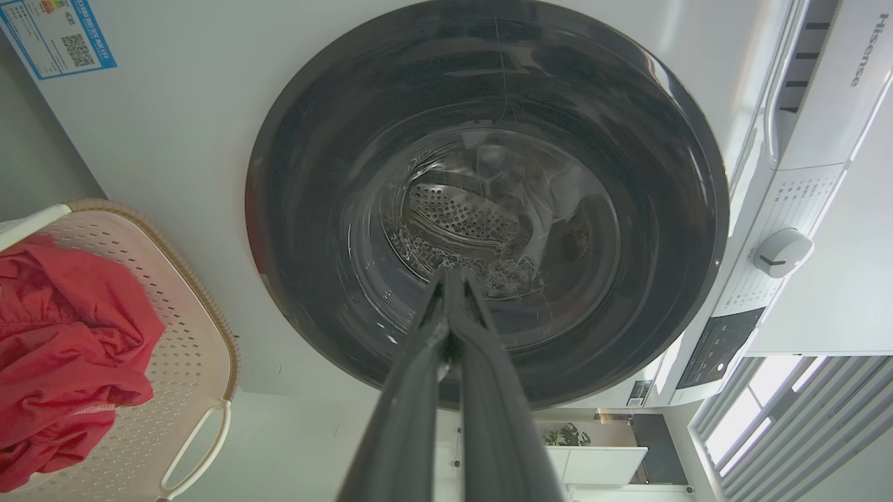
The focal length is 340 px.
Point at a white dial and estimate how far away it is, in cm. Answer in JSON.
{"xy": [781, 253], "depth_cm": 33.6}
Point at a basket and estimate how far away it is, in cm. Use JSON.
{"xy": [202, 335], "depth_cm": 41.6}
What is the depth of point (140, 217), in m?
0.325
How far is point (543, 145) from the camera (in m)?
0.296
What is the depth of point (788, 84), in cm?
25.1
